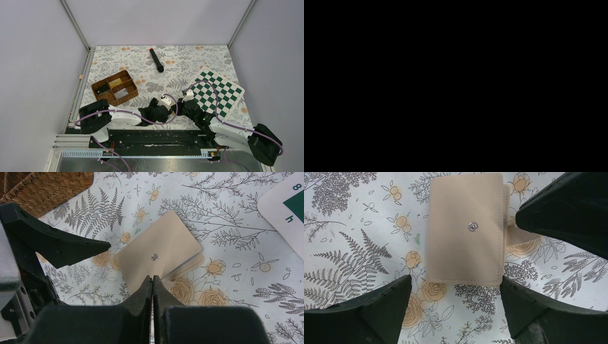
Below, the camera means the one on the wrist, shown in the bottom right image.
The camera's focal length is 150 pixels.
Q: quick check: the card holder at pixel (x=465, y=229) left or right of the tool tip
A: right
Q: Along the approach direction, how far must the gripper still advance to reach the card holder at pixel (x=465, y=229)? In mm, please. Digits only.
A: 31
